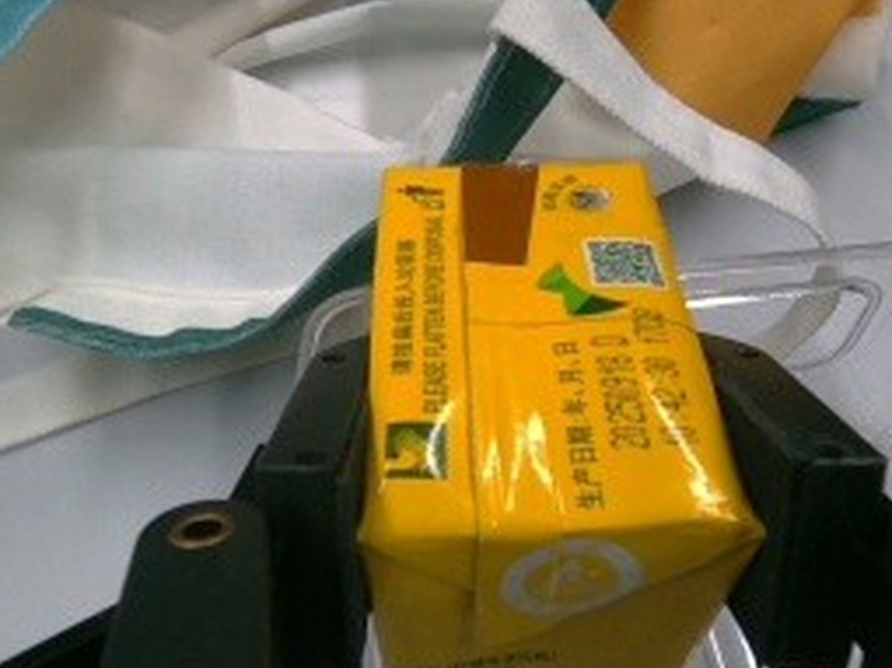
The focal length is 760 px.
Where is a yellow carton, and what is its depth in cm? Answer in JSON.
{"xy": [564, 529], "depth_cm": 6.3}
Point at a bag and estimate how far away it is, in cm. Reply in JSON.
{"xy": [173, 82], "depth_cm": 26.5}
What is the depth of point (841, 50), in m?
0.26
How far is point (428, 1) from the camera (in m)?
0.32
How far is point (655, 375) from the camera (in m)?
0.07
